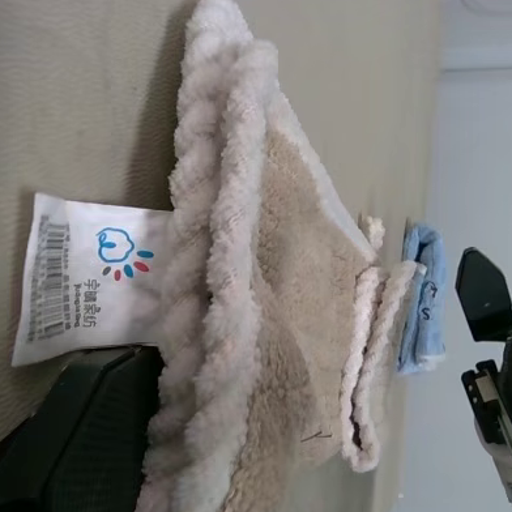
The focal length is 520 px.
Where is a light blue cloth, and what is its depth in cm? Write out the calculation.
Pixel: (422, 348)
Edges: (420, 371), (427, 226)
Apparent span = √((427 - 420)² + (371 - 226)²) = 145 px
Actual span ≈ 15.1 cm
Depth = focal length × actual span / apparent span = 520 × 15.1 / 145 = 54.2 cm
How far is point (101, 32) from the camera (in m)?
0.092
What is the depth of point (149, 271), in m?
0.100
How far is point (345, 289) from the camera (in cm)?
20.7
